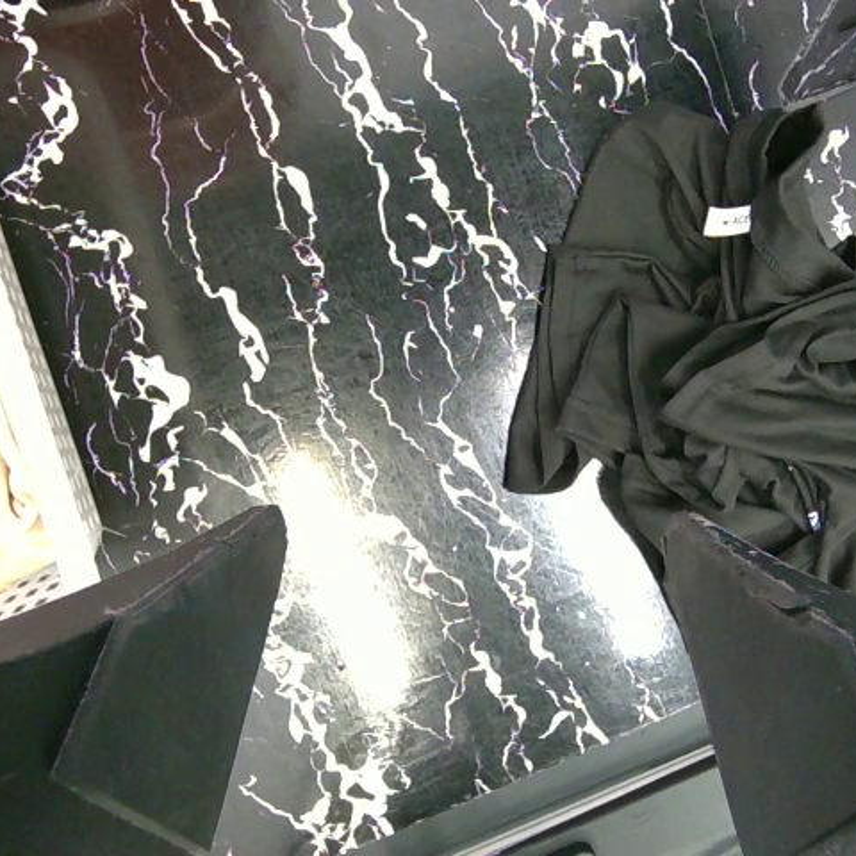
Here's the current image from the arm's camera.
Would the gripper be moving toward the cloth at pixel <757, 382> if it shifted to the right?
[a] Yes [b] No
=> [a]
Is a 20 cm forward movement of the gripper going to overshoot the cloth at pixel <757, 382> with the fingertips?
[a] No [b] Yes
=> [b]
